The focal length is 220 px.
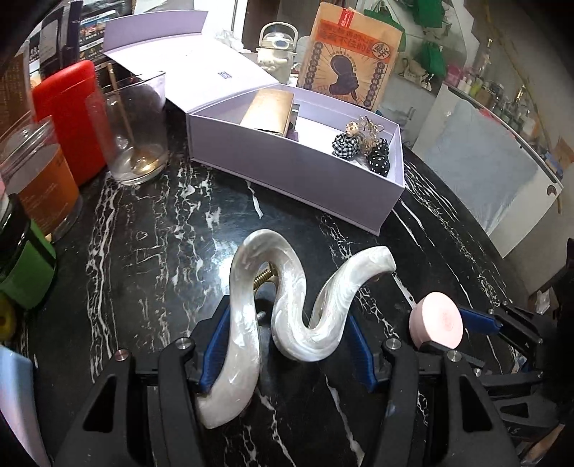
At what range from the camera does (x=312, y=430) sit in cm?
9.5

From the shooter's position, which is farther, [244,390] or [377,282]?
[377,282]

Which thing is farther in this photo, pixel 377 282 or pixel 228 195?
pixel 228 195

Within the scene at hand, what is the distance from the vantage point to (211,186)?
20.5 cm

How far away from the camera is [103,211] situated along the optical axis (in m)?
0.16

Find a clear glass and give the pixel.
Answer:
[140,129]

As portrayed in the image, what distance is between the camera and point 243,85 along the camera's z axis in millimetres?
253

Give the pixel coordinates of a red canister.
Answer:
(72,115)

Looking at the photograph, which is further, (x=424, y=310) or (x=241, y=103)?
(x=241, y=103)

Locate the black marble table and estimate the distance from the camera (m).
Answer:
(144,273), 0.139 m

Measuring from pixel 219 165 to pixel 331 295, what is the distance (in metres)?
0.19

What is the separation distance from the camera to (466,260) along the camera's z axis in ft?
0.68

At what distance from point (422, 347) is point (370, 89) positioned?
0.40 metres

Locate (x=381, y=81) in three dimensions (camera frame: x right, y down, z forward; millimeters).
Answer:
(171, -290, 289)

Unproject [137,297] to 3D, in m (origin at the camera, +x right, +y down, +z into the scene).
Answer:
(-0.105, 0.039, 0.127)

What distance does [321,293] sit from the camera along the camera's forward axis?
0.10m

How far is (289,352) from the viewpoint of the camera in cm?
8.0

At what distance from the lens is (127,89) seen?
11.0 cm

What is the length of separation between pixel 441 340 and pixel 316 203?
6.29 inches

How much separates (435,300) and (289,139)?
6.86 inches
